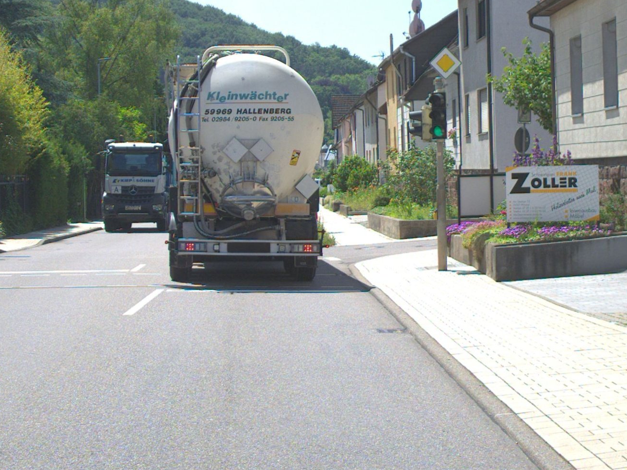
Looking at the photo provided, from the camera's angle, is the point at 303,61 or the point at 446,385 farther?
the point at 303,61

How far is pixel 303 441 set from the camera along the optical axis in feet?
33.4

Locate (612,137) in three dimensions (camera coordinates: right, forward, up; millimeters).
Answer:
(5499, 30287, 1789)

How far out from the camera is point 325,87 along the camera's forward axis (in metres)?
26.1

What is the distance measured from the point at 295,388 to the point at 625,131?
17.5m

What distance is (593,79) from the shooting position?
32.7 m

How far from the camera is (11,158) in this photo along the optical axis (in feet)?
173

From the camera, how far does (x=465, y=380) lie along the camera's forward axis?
43.7ft

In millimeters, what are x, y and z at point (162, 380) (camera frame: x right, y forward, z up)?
(-1214, 13208, -1163)

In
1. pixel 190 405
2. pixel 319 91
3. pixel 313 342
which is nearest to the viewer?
pixel 190 405

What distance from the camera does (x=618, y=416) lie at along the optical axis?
10.4 m

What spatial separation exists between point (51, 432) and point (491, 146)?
3945 cm

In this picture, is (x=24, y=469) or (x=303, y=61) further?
(x=303, y=61)

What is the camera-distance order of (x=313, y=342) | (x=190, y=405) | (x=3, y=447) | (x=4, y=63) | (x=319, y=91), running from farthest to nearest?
(x=4, y=63) → (x=319, y=91) → (x=313, y=342) → (x=190, y=405) → (x=3, y=447)

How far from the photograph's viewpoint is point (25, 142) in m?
52.6

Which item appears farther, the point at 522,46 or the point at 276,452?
the point at 522,46

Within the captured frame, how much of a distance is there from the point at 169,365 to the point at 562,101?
78.1 feet

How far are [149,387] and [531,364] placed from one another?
10.7 ft

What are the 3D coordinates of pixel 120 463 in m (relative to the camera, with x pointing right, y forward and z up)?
(-1.09, 9.25, -1.28)

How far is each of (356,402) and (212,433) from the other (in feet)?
5.94

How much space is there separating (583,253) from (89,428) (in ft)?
53.9

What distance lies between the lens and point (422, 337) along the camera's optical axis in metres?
17.2

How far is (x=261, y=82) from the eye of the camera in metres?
25.7
